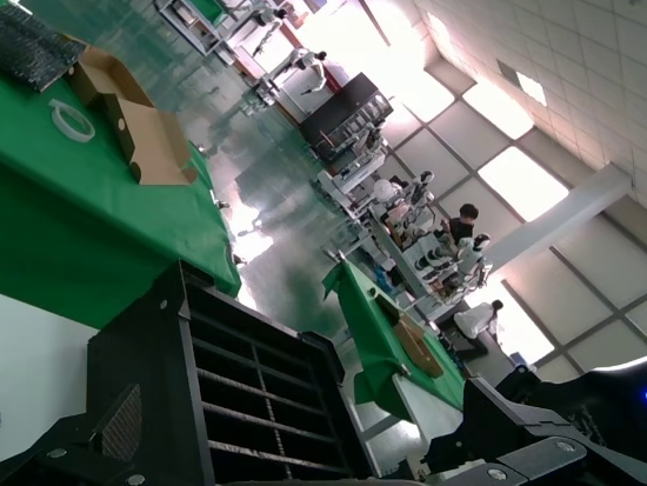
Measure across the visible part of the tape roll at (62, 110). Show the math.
Actual size ≈ 10.3 cm
Edges: (50, 102), (89, 140)
Size in pixels = √((89 − 50)² + (140 − 102)²) = 54 px
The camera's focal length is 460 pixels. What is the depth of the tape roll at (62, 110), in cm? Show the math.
Distance = focal length × actual size / size in pixels = 460 × 10.3 / 54 = 87.7 cm
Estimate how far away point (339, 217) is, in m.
7.24
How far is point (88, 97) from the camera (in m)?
1.01
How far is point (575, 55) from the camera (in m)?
5.51
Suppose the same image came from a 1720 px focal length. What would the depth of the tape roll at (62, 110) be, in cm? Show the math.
Distance = focal length × actual size / size in pixels = 1720 × 10.3 / 54 = 328.1 cm
